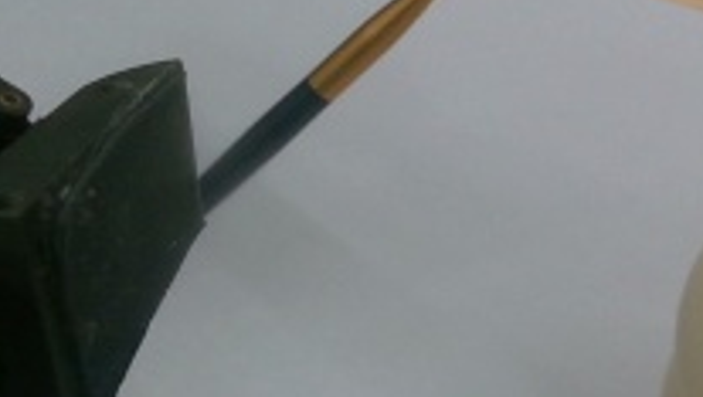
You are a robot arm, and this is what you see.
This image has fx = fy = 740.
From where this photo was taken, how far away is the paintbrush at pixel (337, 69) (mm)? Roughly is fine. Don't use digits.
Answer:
One hundred forty-three millimetres
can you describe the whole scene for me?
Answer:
a dark, blocky gripper part fills the left side, over a plain pale grey surface. a thin stick that looks like a paintbrush runs diagonally from behind it up to the top edge, dark blue-grey at one end and gold-brown at the other. bits of pale, cream-coloured things just peek in at the right edge.
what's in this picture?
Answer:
a slim, brush-like stick with a dark part and a gold-brown part lies on a pale surface, next to a dark gripper finger.
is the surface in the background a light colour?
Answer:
yes, it's a pale grey.
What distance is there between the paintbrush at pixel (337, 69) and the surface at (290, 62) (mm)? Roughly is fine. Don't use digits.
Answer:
Two hundred fifty millimetres
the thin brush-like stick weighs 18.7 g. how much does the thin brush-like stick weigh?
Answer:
it weighs 18.7 g.
